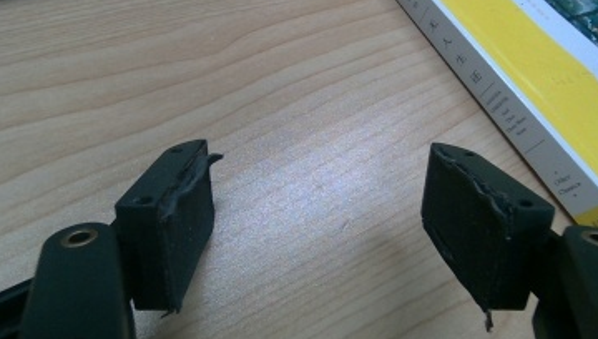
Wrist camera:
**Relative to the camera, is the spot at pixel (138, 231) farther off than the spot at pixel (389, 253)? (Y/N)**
N

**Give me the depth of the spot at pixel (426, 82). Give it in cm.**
15.1 centimeters

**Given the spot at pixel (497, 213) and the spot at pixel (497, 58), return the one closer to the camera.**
The spot at pixel (497, 213)

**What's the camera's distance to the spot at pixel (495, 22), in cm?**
15.3 centimeters

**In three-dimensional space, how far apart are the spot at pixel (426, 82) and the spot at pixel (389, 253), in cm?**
7.9 centimeters

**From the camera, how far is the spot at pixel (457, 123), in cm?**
14.3 centimeters

